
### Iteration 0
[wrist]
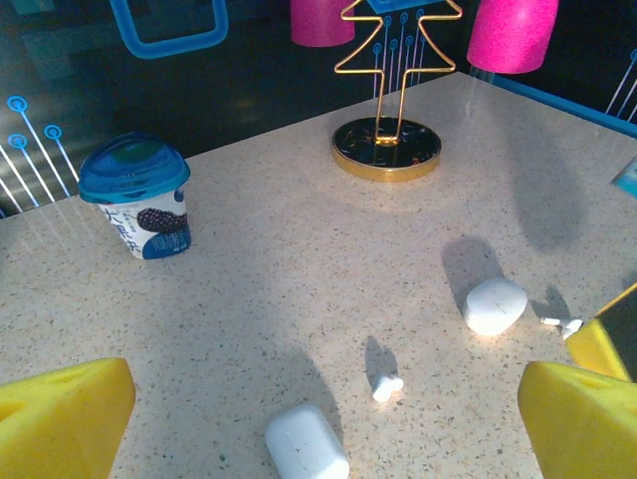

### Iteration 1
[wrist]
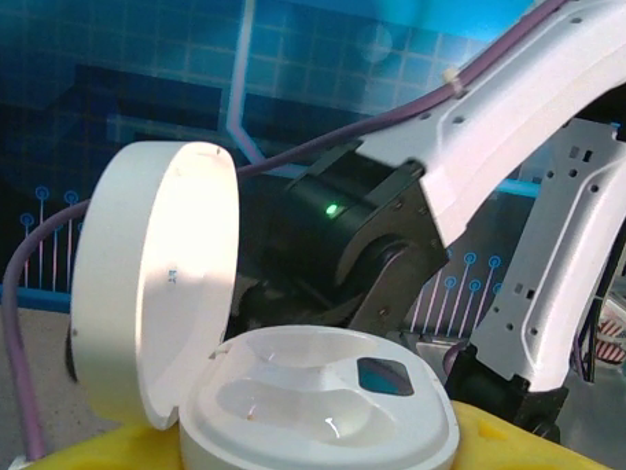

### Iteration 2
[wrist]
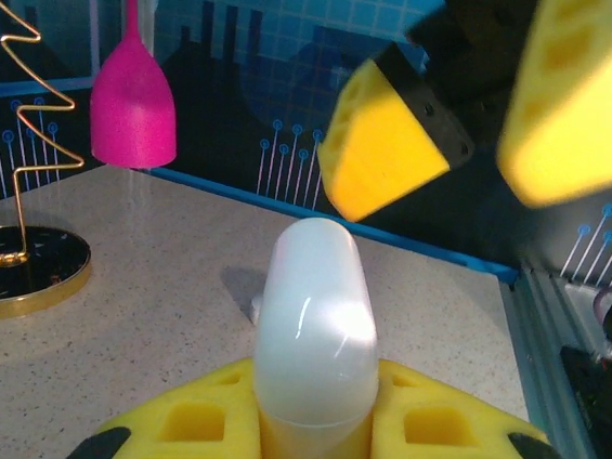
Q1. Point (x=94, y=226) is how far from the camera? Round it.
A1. 0.57 m

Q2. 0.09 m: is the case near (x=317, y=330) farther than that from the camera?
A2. no

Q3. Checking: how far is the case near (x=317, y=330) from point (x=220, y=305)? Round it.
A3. 0.42 m

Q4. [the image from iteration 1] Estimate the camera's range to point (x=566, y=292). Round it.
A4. 0.38 m

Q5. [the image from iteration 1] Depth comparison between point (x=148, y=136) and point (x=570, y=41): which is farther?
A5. point (x=148, y=136)

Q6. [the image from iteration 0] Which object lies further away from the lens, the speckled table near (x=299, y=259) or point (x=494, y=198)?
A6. point (x=494, y=198)

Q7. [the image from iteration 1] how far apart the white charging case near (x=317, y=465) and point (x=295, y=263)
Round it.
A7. 0.20 m

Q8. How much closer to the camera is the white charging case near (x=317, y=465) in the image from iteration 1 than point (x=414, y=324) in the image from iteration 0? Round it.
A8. 0.29 m

